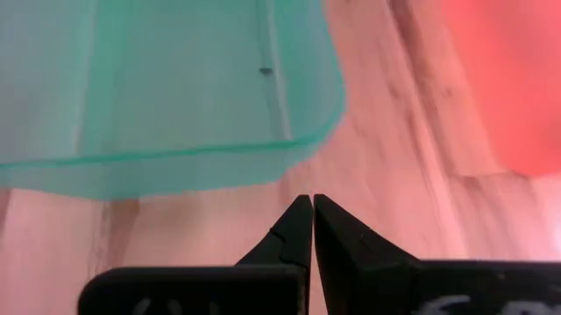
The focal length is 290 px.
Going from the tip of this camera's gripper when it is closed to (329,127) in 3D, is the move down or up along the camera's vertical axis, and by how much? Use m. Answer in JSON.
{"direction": "up", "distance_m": 0.037}

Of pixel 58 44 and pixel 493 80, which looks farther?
pixel 493 80

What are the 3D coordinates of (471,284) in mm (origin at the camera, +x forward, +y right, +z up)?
(35, 23, -16)

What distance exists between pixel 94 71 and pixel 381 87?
0.560 ft

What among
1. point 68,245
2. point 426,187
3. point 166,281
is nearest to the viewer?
point 166,281

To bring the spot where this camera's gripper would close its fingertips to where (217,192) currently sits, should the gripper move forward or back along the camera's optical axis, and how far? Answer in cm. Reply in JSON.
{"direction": "forward", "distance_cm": 3.5}

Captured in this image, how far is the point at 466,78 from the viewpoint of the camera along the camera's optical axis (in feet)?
0.618

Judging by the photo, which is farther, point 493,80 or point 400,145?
point 493,80

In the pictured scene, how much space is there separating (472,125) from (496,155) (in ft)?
0.073

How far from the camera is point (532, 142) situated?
0.174m

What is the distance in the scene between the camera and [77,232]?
131 mm

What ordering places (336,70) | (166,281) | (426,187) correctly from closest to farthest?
(166,281) → (426,187) → (336,70)

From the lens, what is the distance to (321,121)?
6.51 inches

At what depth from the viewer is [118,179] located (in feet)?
0.462

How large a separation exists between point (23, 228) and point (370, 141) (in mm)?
178

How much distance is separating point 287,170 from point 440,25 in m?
0.159

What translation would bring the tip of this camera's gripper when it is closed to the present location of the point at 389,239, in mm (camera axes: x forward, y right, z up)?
(36, 42, -23)

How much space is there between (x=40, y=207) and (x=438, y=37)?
25.8 cm

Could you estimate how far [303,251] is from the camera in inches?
2.48

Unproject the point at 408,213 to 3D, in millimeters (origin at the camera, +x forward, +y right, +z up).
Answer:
(151, 65, -29)

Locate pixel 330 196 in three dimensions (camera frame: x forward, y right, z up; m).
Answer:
(0.150, 0.023, -0.020)

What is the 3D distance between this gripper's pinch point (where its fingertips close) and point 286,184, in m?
0.042

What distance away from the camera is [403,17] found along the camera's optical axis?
0.203 meters

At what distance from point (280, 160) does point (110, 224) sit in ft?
0.288

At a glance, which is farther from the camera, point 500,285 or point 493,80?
point 493,80

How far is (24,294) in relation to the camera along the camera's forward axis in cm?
12.0

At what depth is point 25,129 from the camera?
0.476 ft
